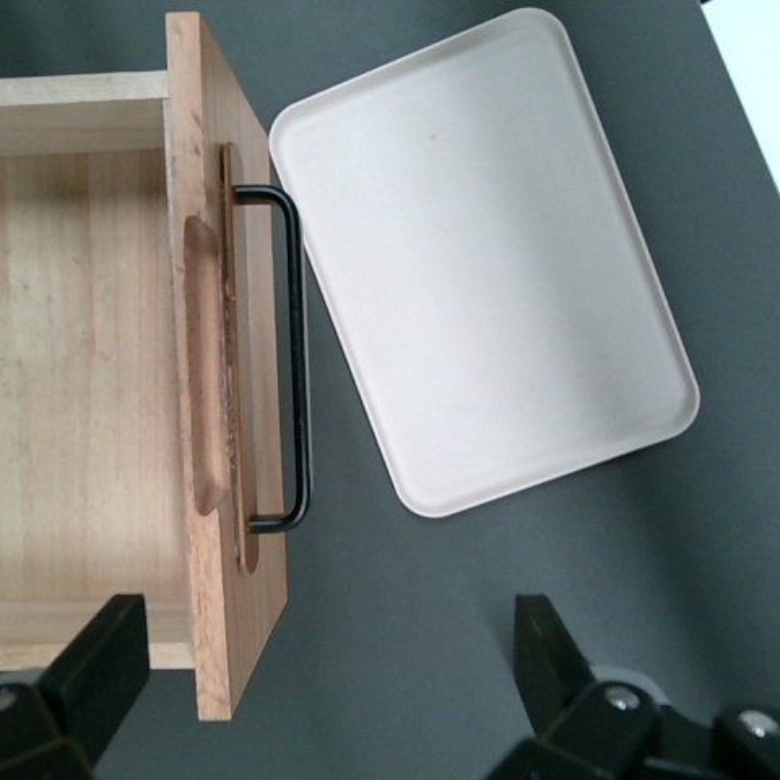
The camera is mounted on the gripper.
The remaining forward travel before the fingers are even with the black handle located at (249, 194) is 15.3 cm.
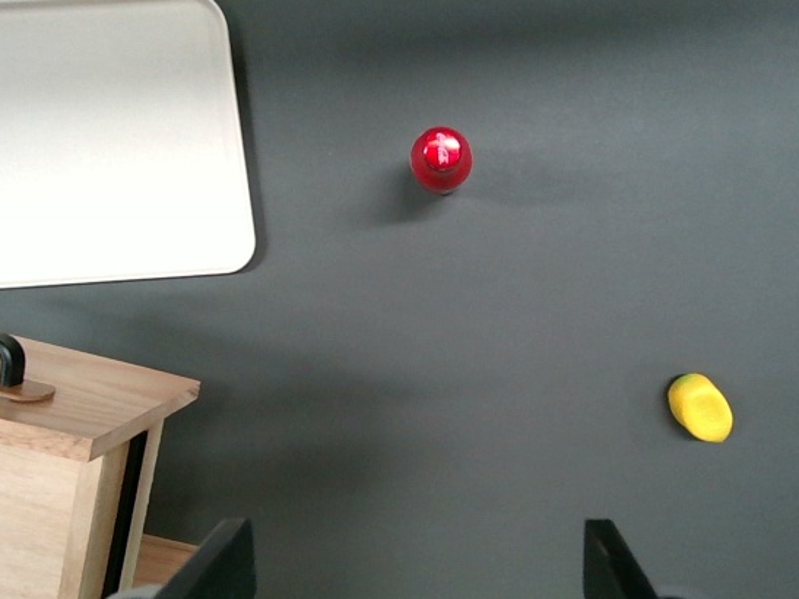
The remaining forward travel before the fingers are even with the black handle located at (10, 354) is 19.1 cm.
